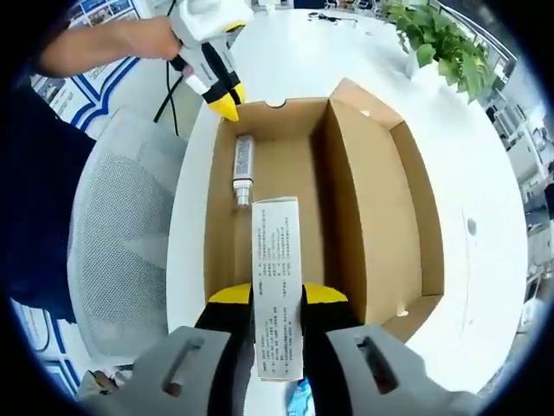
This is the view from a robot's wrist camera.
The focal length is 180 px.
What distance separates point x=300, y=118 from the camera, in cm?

25.2 centimetres

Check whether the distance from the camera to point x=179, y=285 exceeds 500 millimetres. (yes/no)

No

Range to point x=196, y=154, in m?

0.316 metres

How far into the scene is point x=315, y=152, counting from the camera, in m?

0.287 metres

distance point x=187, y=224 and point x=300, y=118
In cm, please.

24.6 centimetres

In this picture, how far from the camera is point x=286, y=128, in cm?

27.2 centimetres

